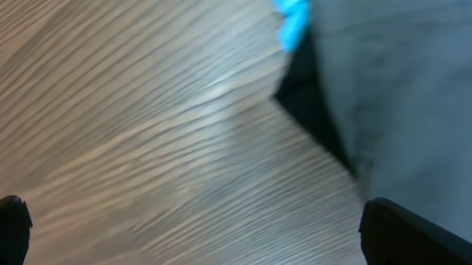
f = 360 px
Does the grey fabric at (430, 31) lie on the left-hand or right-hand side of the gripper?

Hmm, right.

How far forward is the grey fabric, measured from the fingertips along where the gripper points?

Around 5.1 inches forward.

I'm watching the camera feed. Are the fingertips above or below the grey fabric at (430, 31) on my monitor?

In the photo, the fingertips are below the grey fabric at (430, 31).

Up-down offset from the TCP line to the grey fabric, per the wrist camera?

Move 0.6 inches up.

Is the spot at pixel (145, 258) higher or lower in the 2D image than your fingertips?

The spot at pixel (145, 258) is lower in the 2D image.

